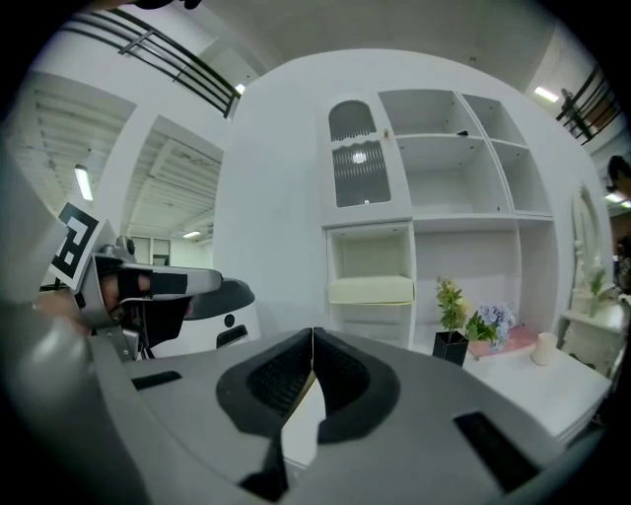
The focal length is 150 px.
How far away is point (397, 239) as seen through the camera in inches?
23.38

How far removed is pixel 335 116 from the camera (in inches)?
19.76

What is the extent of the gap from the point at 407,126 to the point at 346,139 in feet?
1.599

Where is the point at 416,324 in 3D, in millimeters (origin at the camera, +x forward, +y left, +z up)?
(568, -463, -320)

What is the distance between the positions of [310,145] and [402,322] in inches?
42.56

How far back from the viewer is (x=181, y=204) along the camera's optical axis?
8.071 feet

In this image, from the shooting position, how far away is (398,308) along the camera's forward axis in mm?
591

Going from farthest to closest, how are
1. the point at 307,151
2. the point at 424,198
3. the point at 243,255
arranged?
the point at 243,255
the point at 307,151
the point at 424,198

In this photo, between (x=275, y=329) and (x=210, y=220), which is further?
(x=210, y=220)

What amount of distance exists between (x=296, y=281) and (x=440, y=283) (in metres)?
0.678

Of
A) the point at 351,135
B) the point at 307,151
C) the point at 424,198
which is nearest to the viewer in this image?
the point at 351,135

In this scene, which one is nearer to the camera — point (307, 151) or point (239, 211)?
point (307, 151)

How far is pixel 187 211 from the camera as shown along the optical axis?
2843 millimetres

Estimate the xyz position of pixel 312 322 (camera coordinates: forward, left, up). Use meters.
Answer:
(0.775, 0.016, -0.372)

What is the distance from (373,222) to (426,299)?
452 millimetres

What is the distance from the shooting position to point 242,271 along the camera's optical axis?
1006 mm

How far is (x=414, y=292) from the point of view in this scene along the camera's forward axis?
342mm

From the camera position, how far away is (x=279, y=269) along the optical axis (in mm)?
874

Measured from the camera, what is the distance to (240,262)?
1.018m

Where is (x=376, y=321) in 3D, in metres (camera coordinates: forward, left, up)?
(0.628, -0.282, -0.309)

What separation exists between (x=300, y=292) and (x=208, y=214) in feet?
11.808

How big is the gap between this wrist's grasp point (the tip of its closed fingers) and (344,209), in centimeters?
43.0

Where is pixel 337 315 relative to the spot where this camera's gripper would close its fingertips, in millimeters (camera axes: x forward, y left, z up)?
(444, -95, -184)

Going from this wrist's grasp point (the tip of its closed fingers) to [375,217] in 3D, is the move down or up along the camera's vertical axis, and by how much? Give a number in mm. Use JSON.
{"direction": "up", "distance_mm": 166}

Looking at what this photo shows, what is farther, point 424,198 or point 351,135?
point 424,198

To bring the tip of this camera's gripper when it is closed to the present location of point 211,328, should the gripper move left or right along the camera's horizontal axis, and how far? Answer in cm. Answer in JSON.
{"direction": "left", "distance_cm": 36.5}

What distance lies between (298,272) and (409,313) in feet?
1.890
